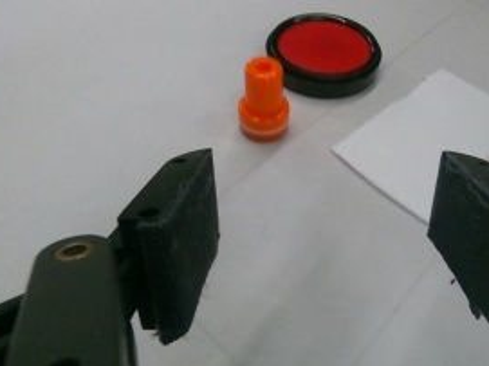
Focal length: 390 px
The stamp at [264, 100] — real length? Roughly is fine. 40 mm
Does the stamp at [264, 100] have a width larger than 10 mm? yes
